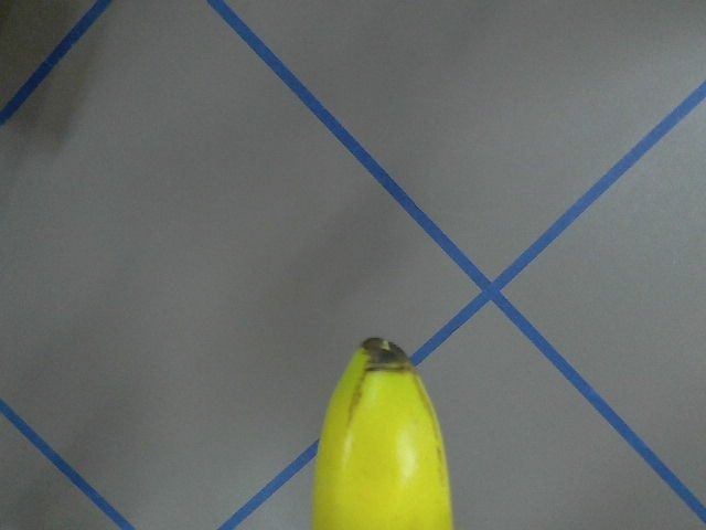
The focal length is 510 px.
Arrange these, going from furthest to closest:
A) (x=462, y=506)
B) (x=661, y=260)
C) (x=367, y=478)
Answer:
1. (x=462, y=506)
2. (x=661, y=260)
3. (x=367, y=478)

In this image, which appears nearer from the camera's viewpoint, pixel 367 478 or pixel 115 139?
pixel 367 478

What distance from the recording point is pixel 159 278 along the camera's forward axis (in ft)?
1.483

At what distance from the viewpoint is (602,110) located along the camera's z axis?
1.359ft

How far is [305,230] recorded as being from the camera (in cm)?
43.9

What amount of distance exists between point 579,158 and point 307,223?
0.232m

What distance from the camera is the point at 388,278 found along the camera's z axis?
440mm

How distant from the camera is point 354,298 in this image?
44.4cm

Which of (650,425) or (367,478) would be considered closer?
(367,478)

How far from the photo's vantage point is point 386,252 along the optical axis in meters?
0.438

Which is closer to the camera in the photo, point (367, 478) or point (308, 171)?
point (367, 478)

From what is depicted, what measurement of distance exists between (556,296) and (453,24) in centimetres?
23.9

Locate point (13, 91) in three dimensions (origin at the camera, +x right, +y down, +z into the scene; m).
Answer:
(-0.293, -0.152, 0.440)

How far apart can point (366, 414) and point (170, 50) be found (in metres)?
0.400

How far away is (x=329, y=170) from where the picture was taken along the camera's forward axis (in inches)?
17.02

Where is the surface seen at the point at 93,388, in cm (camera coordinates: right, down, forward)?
(-23.7, 11.0, 46.7)

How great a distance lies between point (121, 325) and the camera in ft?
1.505

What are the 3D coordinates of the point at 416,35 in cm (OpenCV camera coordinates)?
(5.1, -18.8, 41.6)

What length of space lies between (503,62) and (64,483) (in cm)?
54.3

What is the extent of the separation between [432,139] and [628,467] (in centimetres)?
33.2

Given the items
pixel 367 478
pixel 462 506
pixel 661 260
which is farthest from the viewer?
pixel 462 506

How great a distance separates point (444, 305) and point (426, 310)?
0.052ft

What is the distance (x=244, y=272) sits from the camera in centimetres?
44.7
